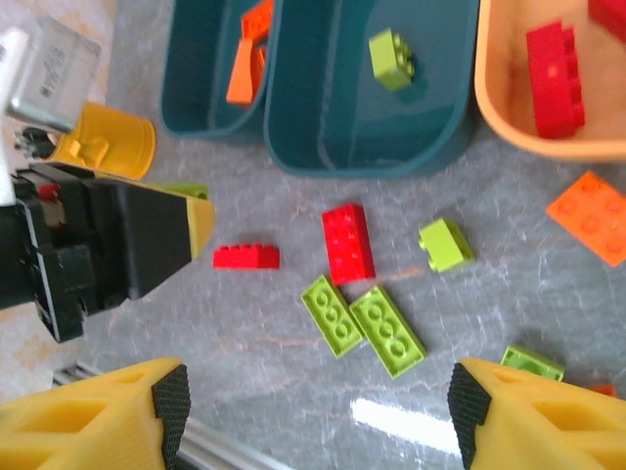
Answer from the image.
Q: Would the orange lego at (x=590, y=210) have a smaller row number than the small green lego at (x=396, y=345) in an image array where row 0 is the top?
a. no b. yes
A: b. yes
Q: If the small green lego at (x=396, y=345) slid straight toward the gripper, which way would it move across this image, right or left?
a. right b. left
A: b. left
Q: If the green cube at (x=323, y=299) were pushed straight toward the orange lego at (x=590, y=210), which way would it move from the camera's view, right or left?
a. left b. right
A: b. right
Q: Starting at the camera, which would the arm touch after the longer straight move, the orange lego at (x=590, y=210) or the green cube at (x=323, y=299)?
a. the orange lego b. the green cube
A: b. the green cube
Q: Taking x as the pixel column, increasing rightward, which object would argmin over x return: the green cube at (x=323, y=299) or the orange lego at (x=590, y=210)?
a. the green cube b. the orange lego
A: a. the green cube
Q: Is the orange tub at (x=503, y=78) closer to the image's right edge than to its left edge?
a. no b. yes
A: b. yes
